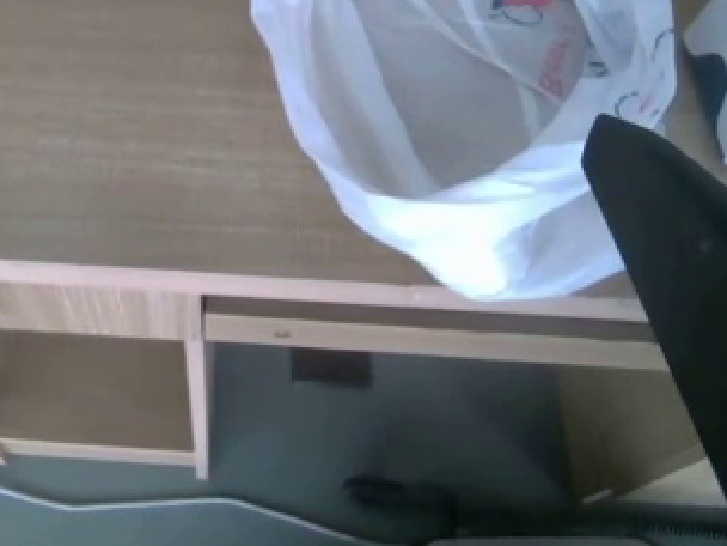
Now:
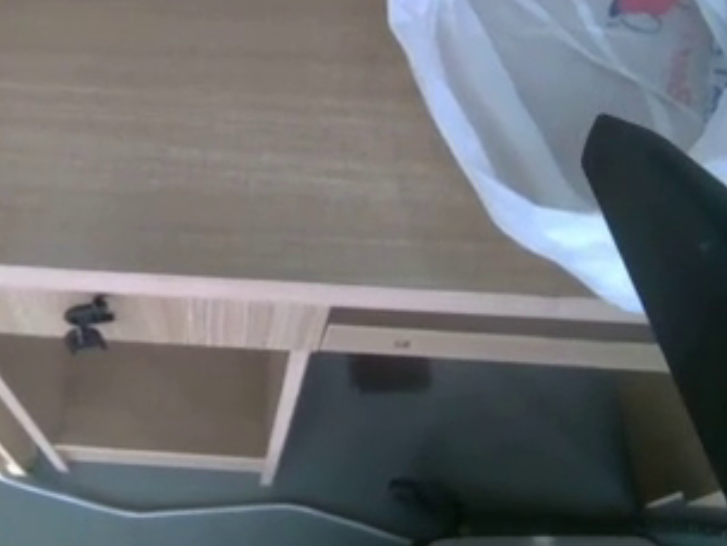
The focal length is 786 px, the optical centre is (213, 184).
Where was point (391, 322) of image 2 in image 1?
[267, 311]
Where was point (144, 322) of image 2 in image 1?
[22, 309]
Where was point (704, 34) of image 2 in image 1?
[580, 27]
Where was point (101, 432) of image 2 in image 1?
[34, 425]
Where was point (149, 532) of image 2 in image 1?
[85, 525]
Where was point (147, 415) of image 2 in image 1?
[80, 408]
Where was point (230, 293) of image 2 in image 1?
[85, 279]
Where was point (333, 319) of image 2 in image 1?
[208, 308]
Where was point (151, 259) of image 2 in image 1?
[7, 245]
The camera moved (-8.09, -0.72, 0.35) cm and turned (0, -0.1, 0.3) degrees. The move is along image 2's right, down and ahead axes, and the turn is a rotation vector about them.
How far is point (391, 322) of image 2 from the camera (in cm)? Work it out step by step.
Match in image 1: (267, 311)
Lens distortion: small
Corrected for the turn = (267, 311) rotated by (0, 0.1, -0.3) degrees = (269, 311)
Parallax in x = 269 - 391 = -122 px
Pixels from centre = 269 - 213 = 56 px
Depth = (focal length * move right - pixels from centre * move ahead) / parallax = (786 * (-8.09) - 56 * 0.35) / (-122) = (-6358.74 - 19.6) / (-122) = -6378.34 / (-122) = 52.3 cm
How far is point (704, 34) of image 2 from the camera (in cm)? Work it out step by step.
Match in image 1: (580, 27)
Lens distortion: small
Corrected for the turn = (580, 27) rotated by (0, 0.1, -0.3) degrees = (581, 25)
Parallax in x = 581 - 704 = -123 px
Pixels from centre = 581 - 213 = 368 px
Depth = (focal length * move right - pixels from centre * move ahead) / parallax = (786 * (-8.09) - 368 * 0.35) / (-123) = (-6358.74 - 128.8) / (-123) = -6487.54 / (-123) = 52.7 cm
